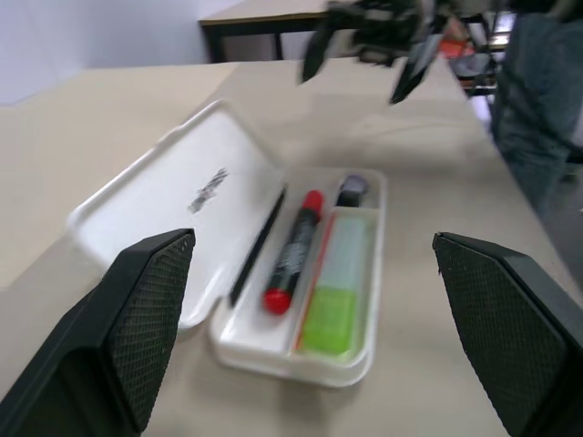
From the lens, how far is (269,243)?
26.9cm

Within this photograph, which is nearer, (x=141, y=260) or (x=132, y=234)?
(x=141, y=260)

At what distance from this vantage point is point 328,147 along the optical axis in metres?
0.395

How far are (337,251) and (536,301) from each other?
0.185 m

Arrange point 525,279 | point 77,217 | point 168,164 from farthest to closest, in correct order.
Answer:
point 168,164, point 77,217, point 525,279

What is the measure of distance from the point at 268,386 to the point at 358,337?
5.5 centimetres

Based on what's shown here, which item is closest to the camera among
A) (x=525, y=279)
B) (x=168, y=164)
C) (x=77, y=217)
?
(x=525, y=279)

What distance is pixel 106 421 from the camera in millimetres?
61

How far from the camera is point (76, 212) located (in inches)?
6.77

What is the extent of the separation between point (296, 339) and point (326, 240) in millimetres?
79

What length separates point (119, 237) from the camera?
183 millimetres

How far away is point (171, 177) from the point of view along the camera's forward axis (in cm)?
22.6

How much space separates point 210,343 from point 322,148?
0.831 feet

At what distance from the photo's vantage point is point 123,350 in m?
0.061

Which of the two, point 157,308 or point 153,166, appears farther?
point 153,166

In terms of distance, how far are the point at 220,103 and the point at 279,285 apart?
16.4cm

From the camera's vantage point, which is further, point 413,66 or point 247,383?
point 413,66

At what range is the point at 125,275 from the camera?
0.069 m

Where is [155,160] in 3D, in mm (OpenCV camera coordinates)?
(-85, -37, 222)

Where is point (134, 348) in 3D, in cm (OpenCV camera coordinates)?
(-2.8, 2.3, 6.4)

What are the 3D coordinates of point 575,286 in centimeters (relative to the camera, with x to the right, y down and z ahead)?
(17.1, 4.0, 21.2)

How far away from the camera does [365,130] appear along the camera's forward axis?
42.1cm

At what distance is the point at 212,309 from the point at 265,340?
0.037 m
